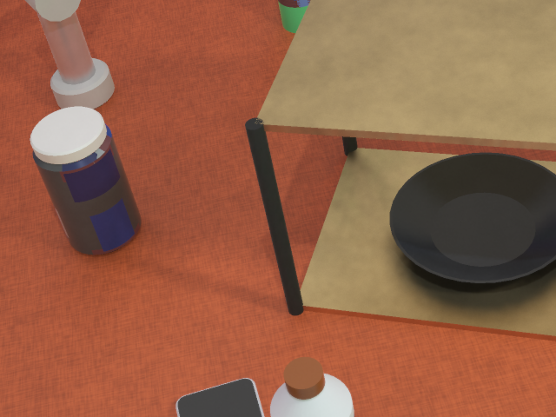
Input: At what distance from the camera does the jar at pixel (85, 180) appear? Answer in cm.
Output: 102.8
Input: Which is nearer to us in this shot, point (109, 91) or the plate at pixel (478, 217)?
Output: plate at pixel (478, 217)
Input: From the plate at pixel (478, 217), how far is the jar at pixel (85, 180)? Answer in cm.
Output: 39.5
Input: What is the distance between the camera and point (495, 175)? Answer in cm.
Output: 106.9
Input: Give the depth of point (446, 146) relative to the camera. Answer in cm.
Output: 114.3
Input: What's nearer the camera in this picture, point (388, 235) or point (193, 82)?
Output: point (388, 235)
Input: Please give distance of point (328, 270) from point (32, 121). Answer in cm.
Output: 48.2
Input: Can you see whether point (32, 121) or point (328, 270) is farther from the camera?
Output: point (32, 121)
